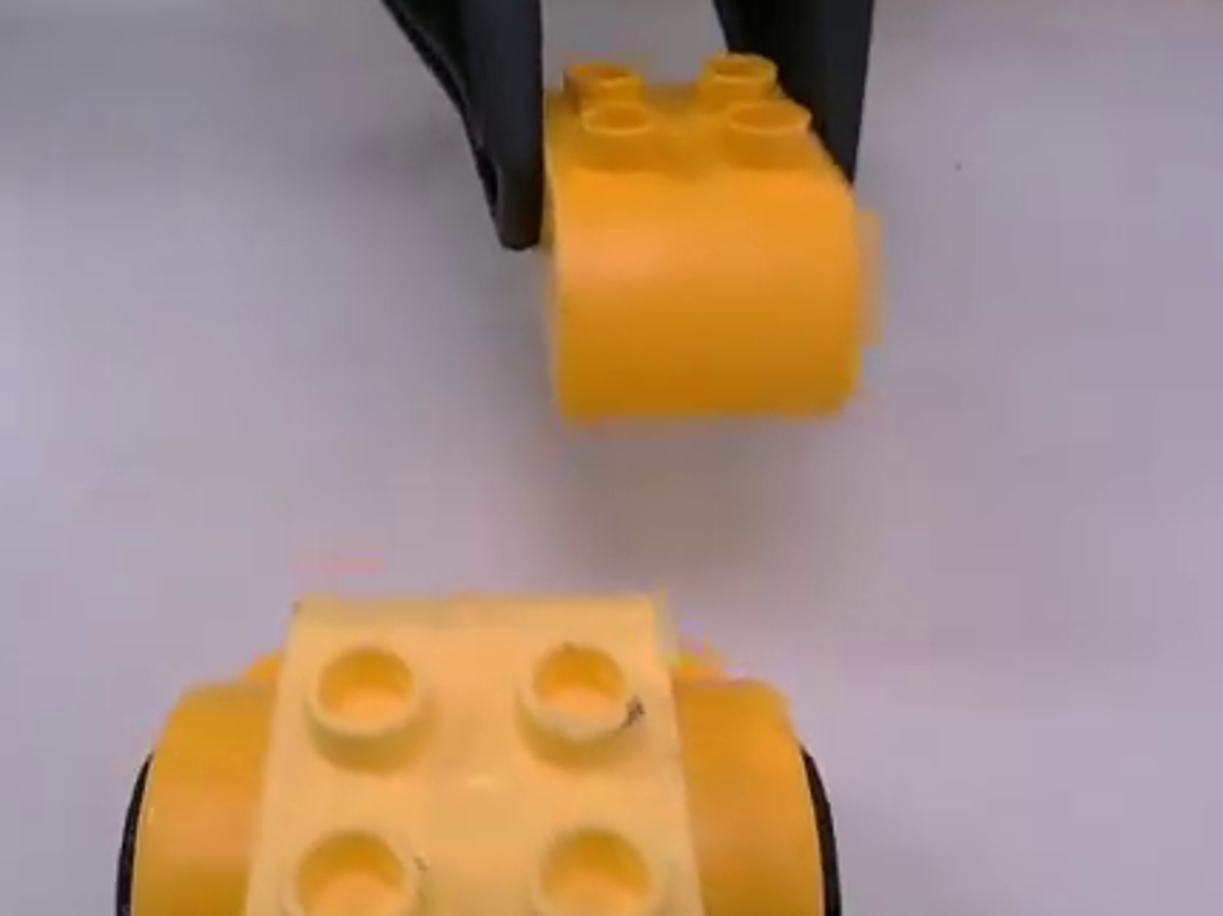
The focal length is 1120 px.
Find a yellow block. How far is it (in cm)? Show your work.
Pixel: (706, 240)
Edge pixels: (547, 239), (860, 232)
Size in the image = √((860 - 547)² + (239 - 232)²) = 313 px
Real size ≈ 3.2 cm
Depth = focal length · real size / size in the image = 1120 · 3.2 / 313 = 11.5 cm
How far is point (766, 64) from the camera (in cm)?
13.3
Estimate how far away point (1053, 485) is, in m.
0.166
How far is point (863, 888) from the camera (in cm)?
12.1
